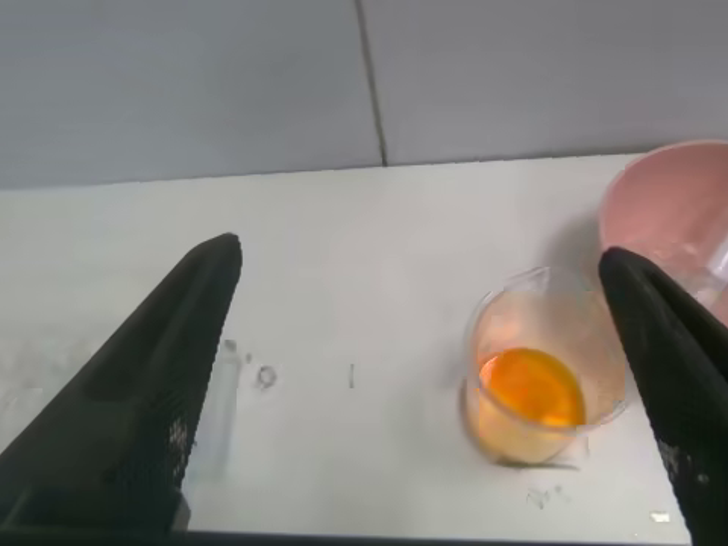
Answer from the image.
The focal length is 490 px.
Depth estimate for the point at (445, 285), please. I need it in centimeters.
36.7 cm
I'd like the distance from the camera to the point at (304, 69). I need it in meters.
0.352 m
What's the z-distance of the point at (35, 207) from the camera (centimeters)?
47.4 cm
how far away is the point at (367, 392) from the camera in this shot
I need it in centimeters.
33.5 cm
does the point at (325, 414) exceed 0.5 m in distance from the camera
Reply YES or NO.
NO
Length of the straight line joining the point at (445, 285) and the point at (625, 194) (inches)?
5.4 in
